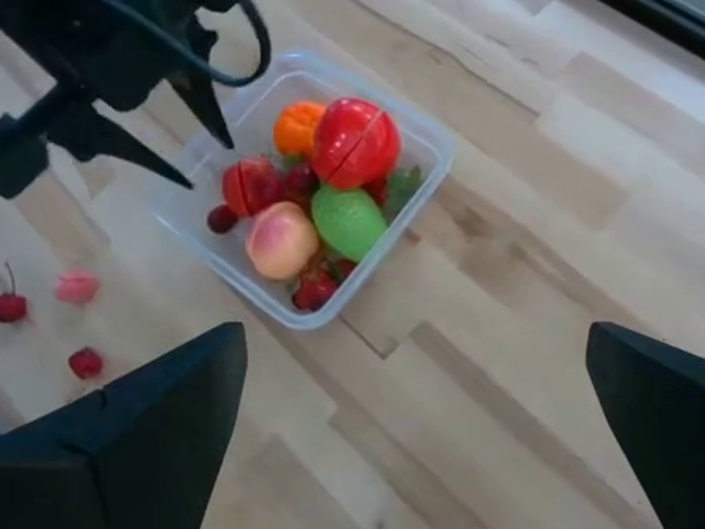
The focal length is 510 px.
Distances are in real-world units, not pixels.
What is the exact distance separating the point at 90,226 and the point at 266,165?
17.4cm

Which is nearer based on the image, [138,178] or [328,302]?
[328,302]

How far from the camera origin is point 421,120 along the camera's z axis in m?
0.350

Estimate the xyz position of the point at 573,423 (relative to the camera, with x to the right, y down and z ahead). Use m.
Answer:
(0.147, 0.105, 0.330)

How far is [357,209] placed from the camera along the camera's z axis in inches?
13.95

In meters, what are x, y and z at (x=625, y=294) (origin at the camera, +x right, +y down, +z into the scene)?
(0.194, 0.021, 0.351)

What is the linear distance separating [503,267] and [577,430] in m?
0.122

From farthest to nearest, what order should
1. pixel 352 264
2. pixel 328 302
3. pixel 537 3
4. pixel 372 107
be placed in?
pixel 537 3, pixel 352 264, pixel 372 107, pixel 328 302

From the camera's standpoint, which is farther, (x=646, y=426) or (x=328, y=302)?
(x=328, y=302)

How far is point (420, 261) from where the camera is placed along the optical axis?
38.7 centimetres

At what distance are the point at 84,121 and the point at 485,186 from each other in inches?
10.84

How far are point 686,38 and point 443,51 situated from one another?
20.2cm

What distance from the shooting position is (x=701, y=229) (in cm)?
35.7

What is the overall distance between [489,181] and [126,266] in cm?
30.2

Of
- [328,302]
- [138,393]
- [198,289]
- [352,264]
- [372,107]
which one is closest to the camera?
[138,393]

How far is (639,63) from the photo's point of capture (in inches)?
16.14

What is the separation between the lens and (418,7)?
18.48 inches

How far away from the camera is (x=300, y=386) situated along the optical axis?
37.1 cm

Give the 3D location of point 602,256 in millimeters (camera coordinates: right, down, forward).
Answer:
(183, -6, 363)

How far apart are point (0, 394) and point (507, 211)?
1.365 ft

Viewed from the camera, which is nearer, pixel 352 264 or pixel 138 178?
pixel 352 264

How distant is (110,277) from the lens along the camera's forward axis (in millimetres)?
430

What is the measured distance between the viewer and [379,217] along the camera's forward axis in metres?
0.359
